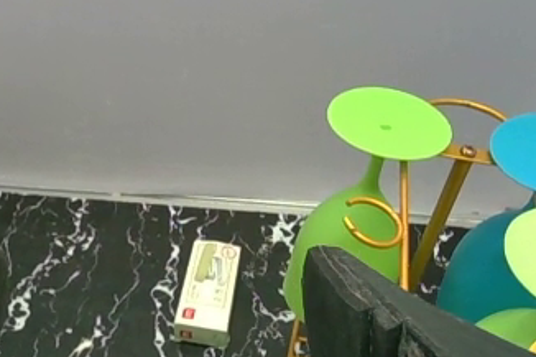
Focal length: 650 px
the small white box grip opening:
5 cm.
